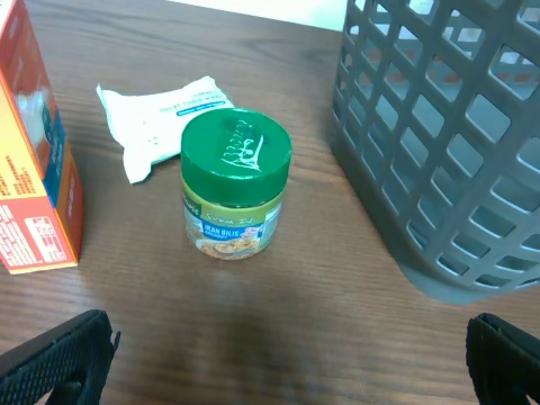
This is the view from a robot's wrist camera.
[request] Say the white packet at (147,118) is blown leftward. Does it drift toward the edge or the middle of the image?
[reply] the edge
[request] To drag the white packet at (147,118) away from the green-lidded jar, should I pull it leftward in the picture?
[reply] yes
